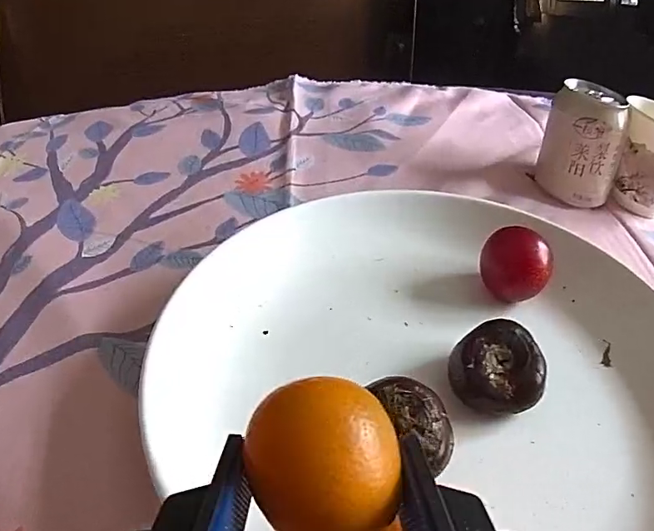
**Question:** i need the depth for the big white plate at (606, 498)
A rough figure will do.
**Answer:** Roughly 17 cm from the viewpoint.

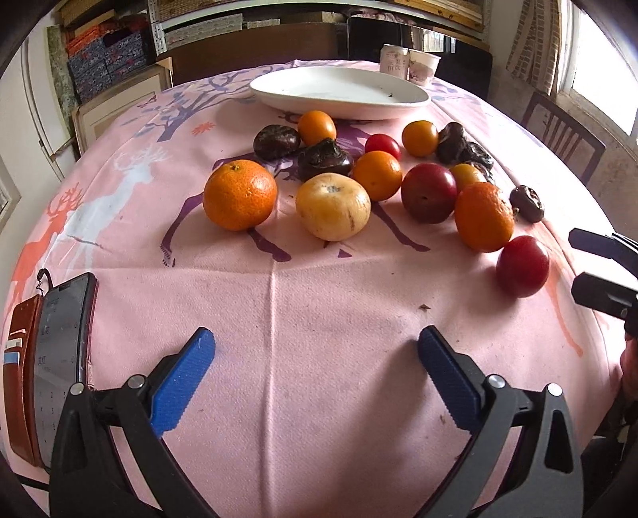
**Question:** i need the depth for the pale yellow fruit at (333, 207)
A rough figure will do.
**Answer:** Roughly 12 cm from the viewpoint.

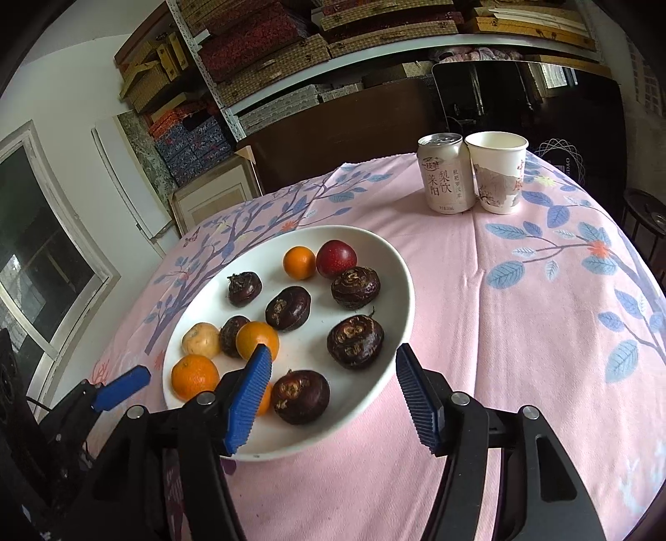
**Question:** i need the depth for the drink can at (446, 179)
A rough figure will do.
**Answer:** Roughly 25 cm from the viewpoint.

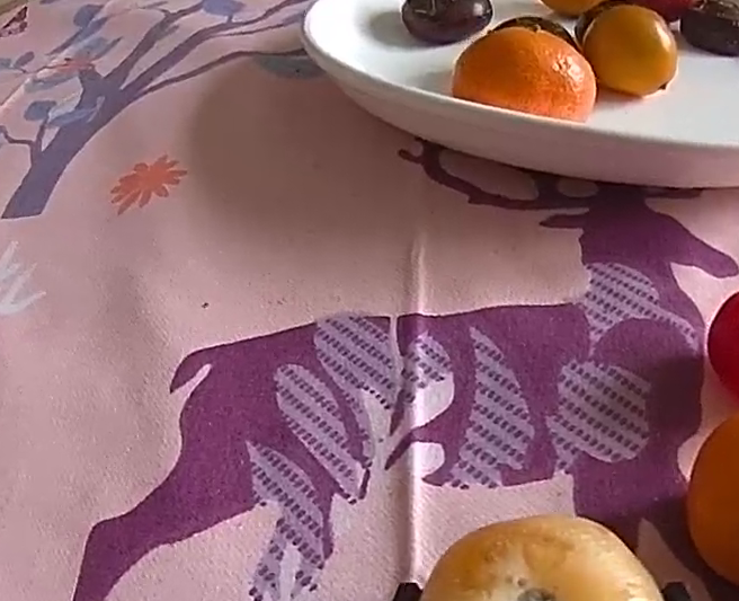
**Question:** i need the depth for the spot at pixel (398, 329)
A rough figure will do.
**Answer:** Roughly 18 cm from the viewpoint.

